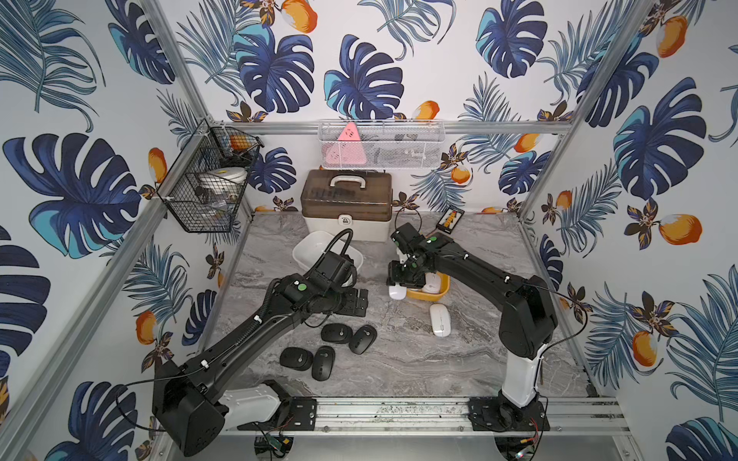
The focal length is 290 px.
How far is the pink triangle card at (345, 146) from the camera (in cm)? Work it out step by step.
Real size: about 11.9 cm
Edges: (345, 126), (345, 165)
Size in pixels = 165 - 126 = 39 px
Depth = focal length * real size / size in pixels = 290 * 11.9 / 39 = 88.5 cm
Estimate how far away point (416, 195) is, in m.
1.205
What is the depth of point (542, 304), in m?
0.511
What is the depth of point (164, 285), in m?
0.770
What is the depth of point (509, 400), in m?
0.654
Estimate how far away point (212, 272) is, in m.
1.011
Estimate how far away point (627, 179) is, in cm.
75.0
